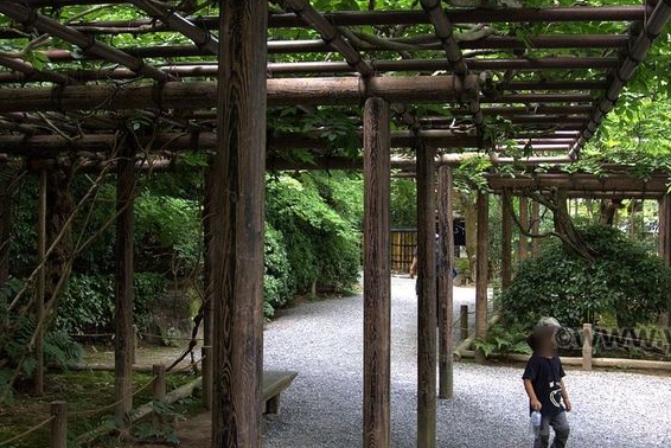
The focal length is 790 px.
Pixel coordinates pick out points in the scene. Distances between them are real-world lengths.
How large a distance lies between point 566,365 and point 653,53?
8.40 metres

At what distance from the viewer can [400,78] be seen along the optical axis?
4.90 metres

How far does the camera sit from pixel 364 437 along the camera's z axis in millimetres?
4962

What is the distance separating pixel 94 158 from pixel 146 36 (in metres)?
2.95

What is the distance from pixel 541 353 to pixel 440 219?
5.06 metres

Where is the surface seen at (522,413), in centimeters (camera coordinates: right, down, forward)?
(214, 217, 911)

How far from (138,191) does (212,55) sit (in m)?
4.53

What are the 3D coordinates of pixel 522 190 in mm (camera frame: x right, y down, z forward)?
(3170, -572, 13554)

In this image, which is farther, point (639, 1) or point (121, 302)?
point (121, 302)

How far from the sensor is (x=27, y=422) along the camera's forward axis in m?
7.91

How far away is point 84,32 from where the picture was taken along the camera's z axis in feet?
13.5

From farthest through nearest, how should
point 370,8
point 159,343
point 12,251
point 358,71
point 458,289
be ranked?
point 458,289, point 159,343, point 12,251, point 358,71, point 370,8

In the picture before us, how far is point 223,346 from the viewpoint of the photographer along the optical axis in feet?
8.83

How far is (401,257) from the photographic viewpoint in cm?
2884

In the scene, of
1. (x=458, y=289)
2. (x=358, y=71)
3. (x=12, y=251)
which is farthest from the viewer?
(x=458, y=289)

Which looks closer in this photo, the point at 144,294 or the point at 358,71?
the point at 358,71

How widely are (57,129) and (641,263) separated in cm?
964

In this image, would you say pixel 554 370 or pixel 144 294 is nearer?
pixel 554 370

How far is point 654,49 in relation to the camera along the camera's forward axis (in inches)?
177

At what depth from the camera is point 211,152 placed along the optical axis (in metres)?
7.89

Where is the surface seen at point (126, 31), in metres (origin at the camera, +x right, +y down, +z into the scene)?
(-1.09, -1.00, 4.11)

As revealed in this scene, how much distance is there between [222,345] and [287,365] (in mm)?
9438

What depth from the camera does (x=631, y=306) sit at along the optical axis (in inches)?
497
